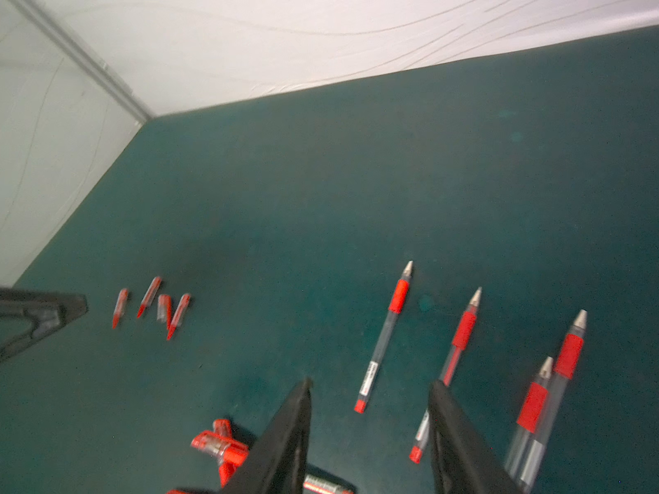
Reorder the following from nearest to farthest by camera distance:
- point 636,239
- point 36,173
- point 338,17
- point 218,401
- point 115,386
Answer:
point 636,239 < point 218,401 < point 115,386 < point 338,17 < point 36,173

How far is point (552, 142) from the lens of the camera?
0.935 ft

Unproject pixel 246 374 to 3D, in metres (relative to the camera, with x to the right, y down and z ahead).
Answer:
(-0.081, 0.121, 0.297)

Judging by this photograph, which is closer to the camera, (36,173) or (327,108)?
(327,108)

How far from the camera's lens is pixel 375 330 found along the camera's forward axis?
26.4 cm

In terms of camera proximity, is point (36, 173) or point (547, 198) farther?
point (36, 173)

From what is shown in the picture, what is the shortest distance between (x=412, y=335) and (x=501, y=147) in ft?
0.775

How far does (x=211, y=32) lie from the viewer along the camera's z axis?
52.3 centimetres

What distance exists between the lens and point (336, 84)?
521mm

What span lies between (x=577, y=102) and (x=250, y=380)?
0.473 meters

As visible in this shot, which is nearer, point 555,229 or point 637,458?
point 637,458

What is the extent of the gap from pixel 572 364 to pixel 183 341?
0.387 meters

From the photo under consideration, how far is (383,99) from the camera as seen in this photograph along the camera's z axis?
1.450 feet

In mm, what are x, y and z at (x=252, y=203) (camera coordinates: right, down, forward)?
(-113, -62, 434)

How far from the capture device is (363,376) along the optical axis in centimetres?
24.9

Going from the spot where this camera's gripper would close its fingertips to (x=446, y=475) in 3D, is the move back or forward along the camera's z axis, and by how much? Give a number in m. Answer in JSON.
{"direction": "back", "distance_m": 0.037}

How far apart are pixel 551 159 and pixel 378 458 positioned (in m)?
0.324

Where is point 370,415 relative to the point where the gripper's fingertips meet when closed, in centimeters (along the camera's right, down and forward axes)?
(2.3, 8.3, 13.7)

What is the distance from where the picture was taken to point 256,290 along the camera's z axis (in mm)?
347

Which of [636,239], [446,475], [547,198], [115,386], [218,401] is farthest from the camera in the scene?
[115,386]

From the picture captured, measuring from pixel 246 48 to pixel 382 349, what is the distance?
0.549 m

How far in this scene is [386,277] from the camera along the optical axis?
287mm

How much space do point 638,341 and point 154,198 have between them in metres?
0.676

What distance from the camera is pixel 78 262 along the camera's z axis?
1.750 ft

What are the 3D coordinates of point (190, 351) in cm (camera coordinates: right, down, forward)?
(-15.6, 11.1, 34.1)

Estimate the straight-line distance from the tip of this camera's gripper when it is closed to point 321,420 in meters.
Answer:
0.178

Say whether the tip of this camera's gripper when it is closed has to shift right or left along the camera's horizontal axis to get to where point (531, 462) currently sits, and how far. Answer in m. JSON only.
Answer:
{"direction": "right", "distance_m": 0.124}
